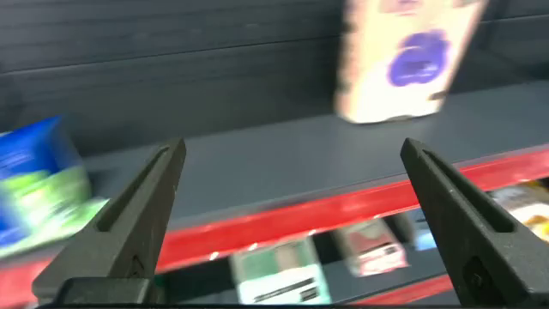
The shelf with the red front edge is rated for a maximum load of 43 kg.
(1) From where the camera is, is pixel <446, 233> the more distant one compared to the upright toilet paper pack near <403, 61>? Yes or no?
Solution: No.
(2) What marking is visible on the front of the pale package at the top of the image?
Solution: A rounded purple design
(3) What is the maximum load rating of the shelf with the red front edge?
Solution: The shelf is rated for a maximum load of 43 kg.
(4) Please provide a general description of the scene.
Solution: Two dark gripper fingers extend towards a dark grey shelf with a red front edge. A pale package with a purple design stands on the shelf, and a shiny blue and green package is at the left. Several small packaged items are visible on a lower level beneath the red edge.
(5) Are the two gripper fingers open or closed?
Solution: Open
(6) closer to camera: pixel <303, 276> or pixel <352, 99>?
Solution: pixel <352, 99>
(7) Pixel <335, 199> — depth? [cm] Number only.
Solution: 33.3
